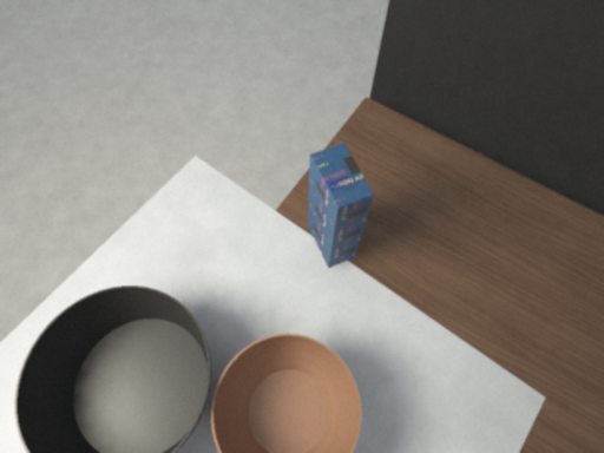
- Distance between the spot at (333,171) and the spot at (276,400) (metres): 0.28
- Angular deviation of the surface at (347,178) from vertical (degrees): 90
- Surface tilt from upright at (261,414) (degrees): 90
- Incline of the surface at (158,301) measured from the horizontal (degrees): 80
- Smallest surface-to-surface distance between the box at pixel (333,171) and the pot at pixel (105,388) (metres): 0.17
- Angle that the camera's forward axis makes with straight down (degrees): 25
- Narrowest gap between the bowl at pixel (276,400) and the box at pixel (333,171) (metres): 0.11
